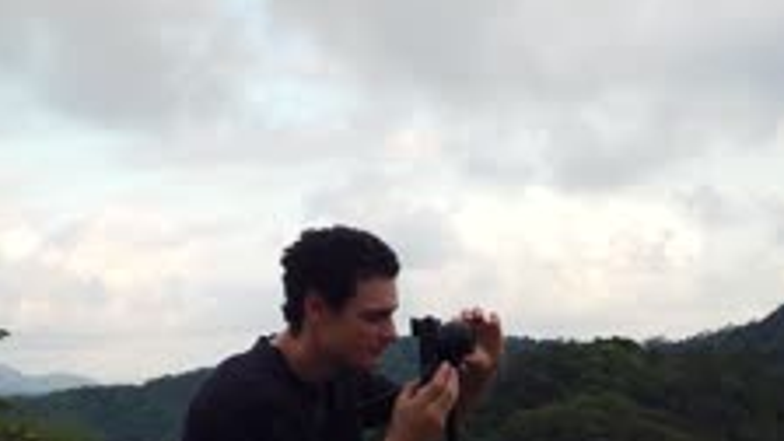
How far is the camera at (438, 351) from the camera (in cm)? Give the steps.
Edges: (411, 335), (473, 335)
Actual size ~ 13.8 cm
Size in the image = 473 - 411 = 62 px
Focal length ~ 1440 px
Distance from the camera = focal length * actual size / size in the image = 1440 * 13.8 / 62 = 320.5 cm
